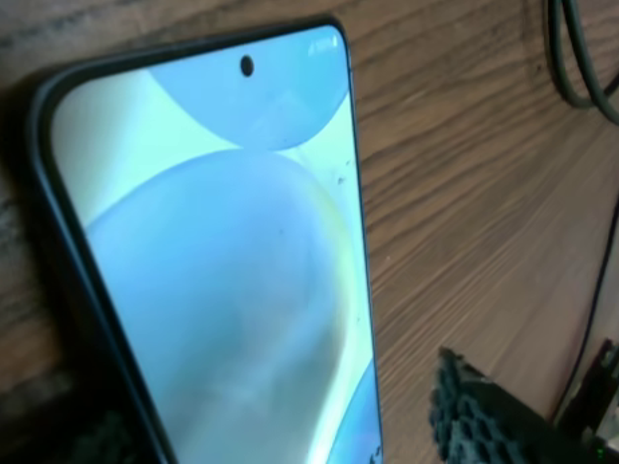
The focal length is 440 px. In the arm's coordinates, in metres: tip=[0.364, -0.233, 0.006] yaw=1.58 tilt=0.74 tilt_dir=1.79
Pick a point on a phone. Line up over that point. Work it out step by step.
Phone: at (190, 136)
Spot straight below the gripper: (277, 356)
Offset right in the picture ≈ -0.018 m
Offset up in the picture ≈ 0.052 m
Picture right, in the arm's axes = (cos(yaw), sin(yaw)) = (cos(1.58), sin(1.58)) = (-0.009, 1.000)
Picture up, in the arm's axes = (-sin(yaw), cos(yaw)) = (-1.000, -0.009)
Move = offset right × picture right + offset up × picture up = -0.018 × (-0.009, 1.000) + 0.052 × (-1.000, -0.009) = (-0.052, -0.018) m
Goal = tip + move = (0.364, -0.233) + (-0.052, -0.018) = (0.312, -0.251) m
Length of the move = √((-0.052)² + (-0.018)²) = 0.055 m
Lined up already (within 0.02 m)? 0.055 ≥ 0.02, so no
